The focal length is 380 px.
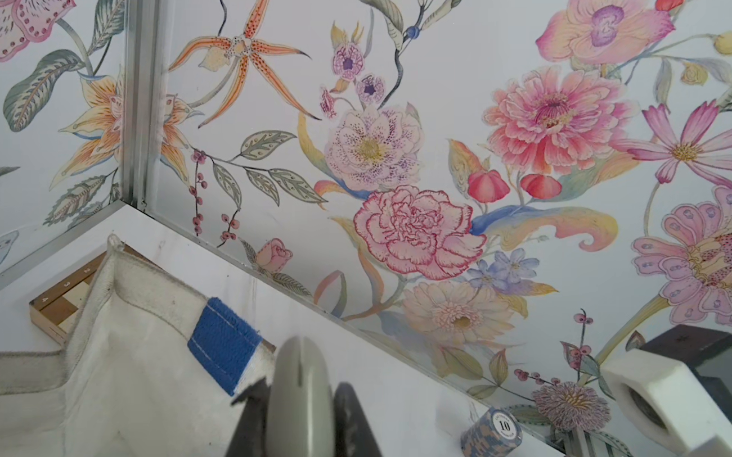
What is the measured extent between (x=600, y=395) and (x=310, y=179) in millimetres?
460

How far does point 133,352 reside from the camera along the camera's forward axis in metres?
0.23

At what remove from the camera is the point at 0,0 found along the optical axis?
11.02 inches

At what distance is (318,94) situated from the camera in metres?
0.45

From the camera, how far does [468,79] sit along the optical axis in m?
0.41

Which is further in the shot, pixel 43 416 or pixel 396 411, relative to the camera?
pixel 396 411

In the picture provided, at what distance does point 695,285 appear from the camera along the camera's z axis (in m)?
0.47

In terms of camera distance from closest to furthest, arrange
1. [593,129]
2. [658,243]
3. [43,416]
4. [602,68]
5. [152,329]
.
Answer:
[43,416] → [152,329] → [602,68] → [593,129] → [658,243]

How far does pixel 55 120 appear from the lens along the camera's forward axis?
0.39m

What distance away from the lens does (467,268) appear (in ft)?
1.71

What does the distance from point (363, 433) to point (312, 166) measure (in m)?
0.45

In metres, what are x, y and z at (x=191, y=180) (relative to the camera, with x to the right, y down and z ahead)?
(-0.276, -0.072, 0.554)

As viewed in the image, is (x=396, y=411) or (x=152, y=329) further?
(x=396, y=411)

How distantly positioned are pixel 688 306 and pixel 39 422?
593 millimetres

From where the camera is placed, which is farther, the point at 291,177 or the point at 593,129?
the point at 291,177

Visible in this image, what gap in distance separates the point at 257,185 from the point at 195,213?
13.6cm

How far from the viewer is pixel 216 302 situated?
21.0 cm

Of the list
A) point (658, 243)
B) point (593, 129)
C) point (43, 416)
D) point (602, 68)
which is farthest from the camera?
point (658, 243)

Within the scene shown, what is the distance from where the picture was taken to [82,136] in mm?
440

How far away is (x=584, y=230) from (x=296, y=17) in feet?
1.28

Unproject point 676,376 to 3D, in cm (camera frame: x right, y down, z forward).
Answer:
(12.4, 5.5, 18.5)

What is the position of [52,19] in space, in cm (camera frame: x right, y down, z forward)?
(-32.7, -20.4, 33.1)

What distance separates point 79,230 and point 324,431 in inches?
22.70
